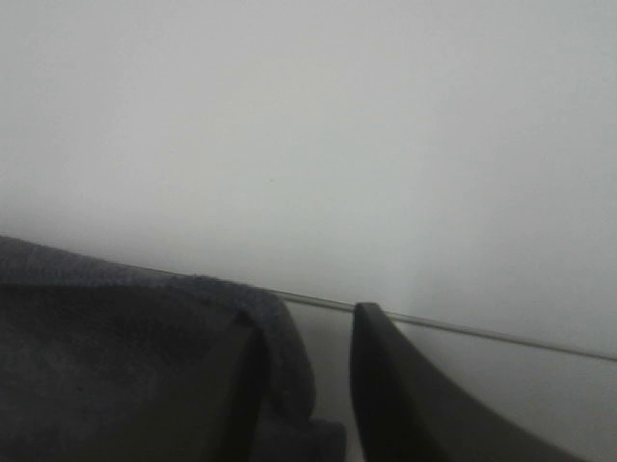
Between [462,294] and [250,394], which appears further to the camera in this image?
[462,294]

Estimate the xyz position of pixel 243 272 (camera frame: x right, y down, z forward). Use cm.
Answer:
(-2.7, 2.5, 20.2)

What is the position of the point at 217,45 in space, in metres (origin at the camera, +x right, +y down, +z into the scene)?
(-0.052, -0.097, 0.277)

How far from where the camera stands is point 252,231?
0.212 meters

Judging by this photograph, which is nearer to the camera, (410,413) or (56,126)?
(410,413)

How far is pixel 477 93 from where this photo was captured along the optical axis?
0.776ft

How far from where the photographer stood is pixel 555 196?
0.666 feet

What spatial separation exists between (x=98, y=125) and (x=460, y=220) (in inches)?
7.40

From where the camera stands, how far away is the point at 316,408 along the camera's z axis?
0.566ft

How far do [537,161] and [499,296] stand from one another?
68mm

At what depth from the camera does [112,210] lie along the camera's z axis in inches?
8.89

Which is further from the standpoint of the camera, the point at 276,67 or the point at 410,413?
the point at 276,67

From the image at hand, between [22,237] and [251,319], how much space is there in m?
0.167

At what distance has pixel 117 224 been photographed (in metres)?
0.221

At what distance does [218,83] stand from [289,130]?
0.054 meters

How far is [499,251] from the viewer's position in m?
0.193

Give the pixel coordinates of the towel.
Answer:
(116, 337)

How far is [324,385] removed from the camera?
0.577 ft
